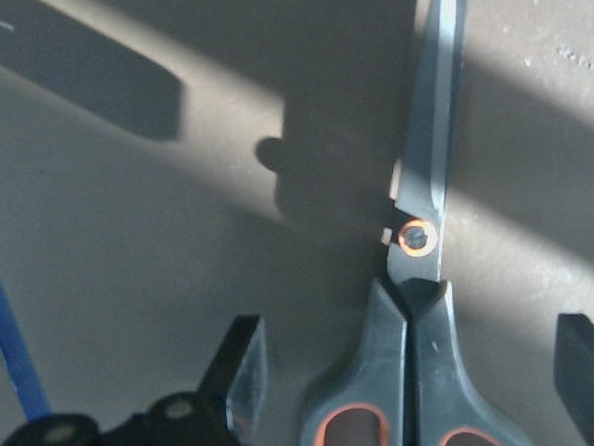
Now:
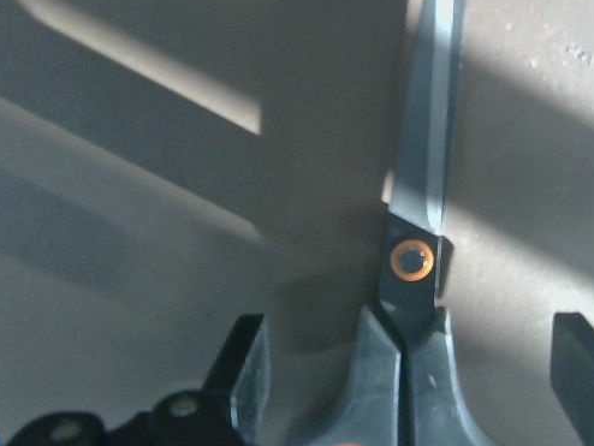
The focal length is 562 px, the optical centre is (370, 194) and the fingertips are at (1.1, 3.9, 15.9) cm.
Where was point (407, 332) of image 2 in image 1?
[412, 302]
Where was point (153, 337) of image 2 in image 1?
[185, 306]
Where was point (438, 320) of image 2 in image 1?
[440, 292]
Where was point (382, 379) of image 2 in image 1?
[390, 344]
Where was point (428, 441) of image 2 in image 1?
[431, 402]
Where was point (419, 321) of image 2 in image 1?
[423, 293]
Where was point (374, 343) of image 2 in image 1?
[383, 312]
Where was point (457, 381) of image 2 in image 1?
[457, 348]
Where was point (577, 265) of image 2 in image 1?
[567, 245]
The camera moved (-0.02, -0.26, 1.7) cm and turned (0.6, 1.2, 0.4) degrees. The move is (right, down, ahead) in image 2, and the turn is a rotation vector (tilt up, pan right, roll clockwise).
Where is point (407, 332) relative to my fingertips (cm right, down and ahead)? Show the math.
Same point in image 1: (412, 302)
Lens distortion: small
Without the rotation = (412, 302) rotated by (-0.6, -1.2, -0.4) degrees = (401, 308)
Parallax in y = 308 - 332 = -24 px
Pixels from centre = 308 - 194 = 114 px
Depth = (focal length · move down - pixels from centre · move ahead) / parallax = (562 · (-0.26) - 114 · 1.7) / (-24) = (-146.12 - 193.8) / (-24) = -339.92 / (-24) = 14.2 cm
Right of the camera = (x - centre x) · depth / focal length = (407 - 370) · 14.2 / 562 = 0.9 cm
Down from the camera = (y - centre y) · depth / focal length = (332 - 194) · 14.2 / 562 = 3.5 cm
Offset = (right, down, depth) - fingertips = (0.9, 3.5, 14.2) - (1.1, 3.9, 15.9) = (-0.2, -0.4, -1.7) cm
Between the fingers? yes
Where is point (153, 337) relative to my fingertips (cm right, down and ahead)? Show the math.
Same point in image 1: (185, 306)
Lens distortion: small
Without the rotation = (185, 306) rotated by (-0.6, -1.2, -0.4) degrees = (172, 314)
Parallax in y = 314 - 337 = -23 px
Pixels from centre = 314 - 194 = 120 px
Depth = (focal length · move down - pixels from centre · move ahead) / parallax = (562 · (-0.26) - 120 · 1.7) / (-23) = (-146.12 - 204) / (-23) = -350.12 / (-23) = 15.2 cm
Right of the camera = (x - centre x) · depth / focal length = (153 - 370) · 15.2 / 562 = -5.9 cm
Down from the camera = (y - centre y) · depth / focal length = (337 - 194) · 15.2 / 562 = 3.9 cm
Offset = (right, down, depth) - fingertips = (-5.9, 3.9, 15.2) - (1.1, 3.9, 15.9) = (-7.0, 0.0, -0.7) cm
Between the fingers? no
